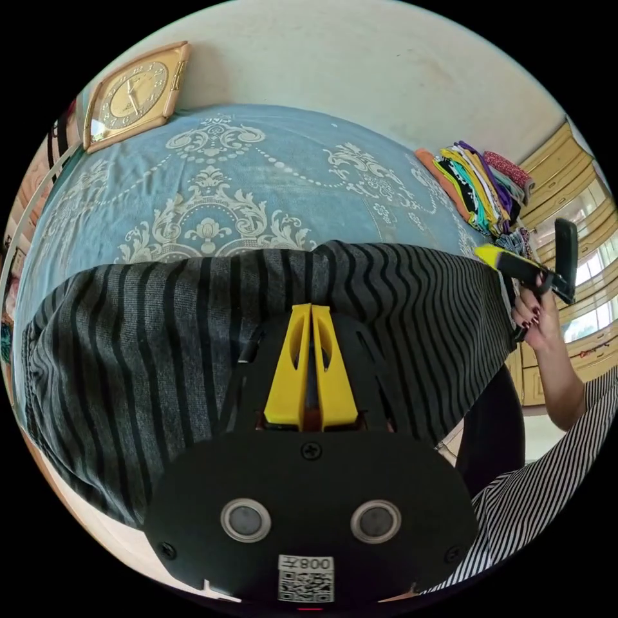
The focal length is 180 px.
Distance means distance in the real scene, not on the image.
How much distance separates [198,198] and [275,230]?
14.1cm

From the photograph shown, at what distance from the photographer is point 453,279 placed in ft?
0.949

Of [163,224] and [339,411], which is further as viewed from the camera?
[163,224]

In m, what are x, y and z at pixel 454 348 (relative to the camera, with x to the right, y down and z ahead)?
(0.239, 0.056, 0.244)

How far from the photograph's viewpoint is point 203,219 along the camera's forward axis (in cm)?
21.0

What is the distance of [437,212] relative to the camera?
0.446 metres

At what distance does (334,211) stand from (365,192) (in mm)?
131

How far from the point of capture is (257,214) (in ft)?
0.782

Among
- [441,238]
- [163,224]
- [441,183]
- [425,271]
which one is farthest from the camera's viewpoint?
[441,183]

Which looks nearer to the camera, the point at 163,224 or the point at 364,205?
the point at 163,224

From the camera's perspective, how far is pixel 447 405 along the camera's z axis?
21.4 cm

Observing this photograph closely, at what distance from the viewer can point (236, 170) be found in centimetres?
24.9

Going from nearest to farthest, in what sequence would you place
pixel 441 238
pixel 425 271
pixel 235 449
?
pixel 235 449, pixel 425 271, pixel 441 238

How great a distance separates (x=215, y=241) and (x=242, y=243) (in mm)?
37

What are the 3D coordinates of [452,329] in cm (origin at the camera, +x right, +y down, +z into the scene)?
(24.6, 2.6, 25.7)

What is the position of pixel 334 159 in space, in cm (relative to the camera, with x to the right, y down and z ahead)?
(5.7, -38.1, 34.5)

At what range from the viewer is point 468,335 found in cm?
25.7

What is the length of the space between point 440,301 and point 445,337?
0.064 metres

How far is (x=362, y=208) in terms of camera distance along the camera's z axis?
12.37 inches

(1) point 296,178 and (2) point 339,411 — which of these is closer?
(2) point 339,411

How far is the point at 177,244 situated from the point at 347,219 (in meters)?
0.273

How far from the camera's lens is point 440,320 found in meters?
0.257

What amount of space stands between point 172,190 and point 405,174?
2.205 ft
